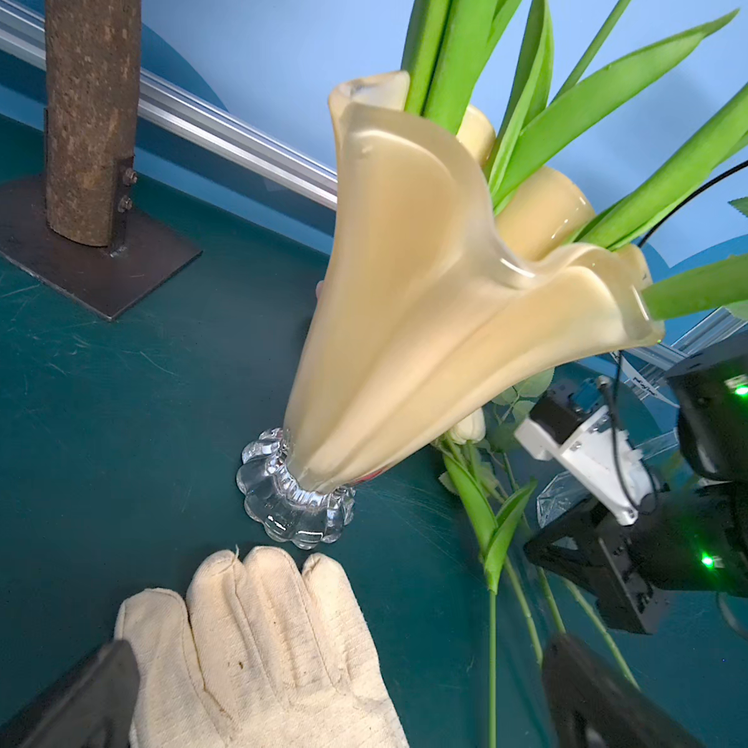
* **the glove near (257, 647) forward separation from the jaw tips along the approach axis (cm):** 7.9
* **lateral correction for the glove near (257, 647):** left
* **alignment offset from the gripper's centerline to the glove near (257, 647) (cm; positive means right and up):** (-4.5, -11.9)
